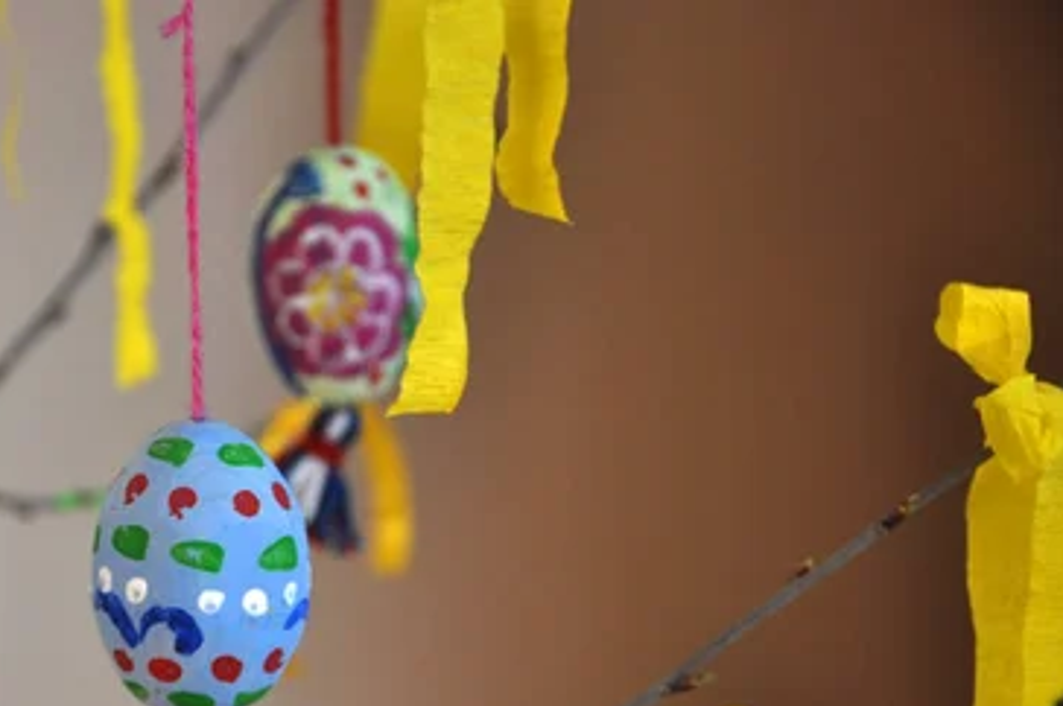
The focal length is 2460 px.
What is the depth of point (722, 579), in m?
0.58
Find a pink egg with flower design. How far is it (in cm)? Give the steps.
Position in the image: (337, 275)
Opposite edges: (334, 147), (343, 404)
Span in pixels = √((343 - 334)² + (404 - 147)²) = 257 px
Physical span ≈ 5.9 cm
Depth = focal length × physical span / span in pixels = 2460 × 5.9 / 257 = 56.5 cm
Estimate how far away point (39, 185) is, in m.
0.71
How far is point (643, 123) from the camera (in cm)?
58.4
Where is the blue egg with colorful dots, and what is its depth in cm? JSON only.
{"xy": [200, 573], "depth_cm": 45.0}
